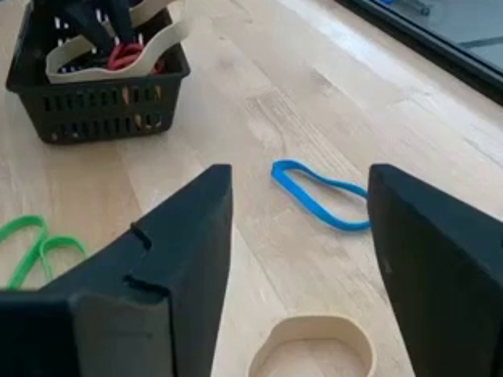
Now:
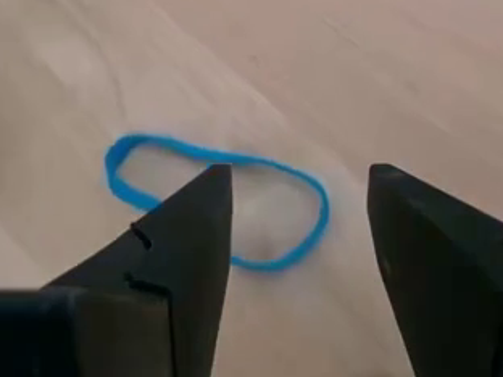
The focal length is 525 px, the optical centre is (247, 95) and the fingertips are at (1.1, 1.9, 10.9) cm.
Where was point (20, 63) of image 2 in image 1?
[238, 126]
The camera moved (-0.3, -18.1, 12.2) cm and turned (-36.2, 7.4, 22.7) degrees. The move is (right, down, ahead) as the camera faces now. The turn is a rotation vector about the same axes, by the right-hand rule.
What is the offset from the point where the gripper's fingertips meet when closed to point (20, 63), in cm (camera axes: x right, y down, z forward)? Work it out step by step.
In image 1: (238, 126)
Lens distortion: small
Without the rotation = (238, 126) rotated by (36.2, -7.4, -22.7) degrees = (101, -218)
Disparity in y = -218 - 63 = -281 px
Pixels from centre = -218 - 95 = -313 px
Depth = (focal length × move down - pixels from centre × move ahead) / disparity = (525 × (-18.1) - (-313) × 12.2) / (-281) = (-9502.5 - (-3818.6)) / (-281) = -5683.9 / (-281) = 20.2 cm
Right of the camera = (x - centre x) × depth / focal length = (20 - 247) × 20.2 / 525 = -8.7 cm
Down from the camera = (y - centre y) × depth / focal length = (63 - 95) × 20.2 / 525 = -1.2 cm
Offset = (right, down, depth) - fingertips = (-8.7, -1.2, 20.2) - (1.1, 1.9, 10.9) = (-9.8, -3.1, 9.3) cm
Between the fingers? no
